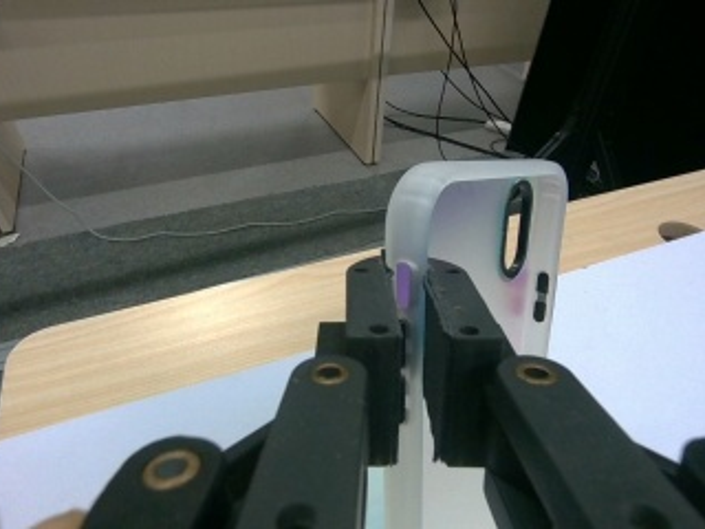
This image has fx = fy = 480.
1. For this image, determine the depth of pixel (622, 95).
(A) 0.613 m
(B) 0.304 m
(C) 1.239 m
(C) 1.239 m
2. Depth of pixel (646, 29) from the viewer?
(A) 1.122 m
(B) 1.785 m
(A) 1.122 m
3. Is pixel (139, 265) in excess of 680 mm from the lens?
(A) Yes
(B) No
(A) Yes
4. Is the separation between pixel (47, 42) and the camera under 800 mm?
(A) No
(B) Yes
(A) No
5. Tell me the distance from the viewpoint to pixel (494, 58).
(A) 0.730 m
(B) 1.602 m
(B) 1.602 m
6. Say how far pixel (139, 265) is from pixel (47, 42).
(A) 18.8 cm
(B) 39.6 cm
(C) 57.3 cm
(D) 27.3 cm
(C) 57.3 cm
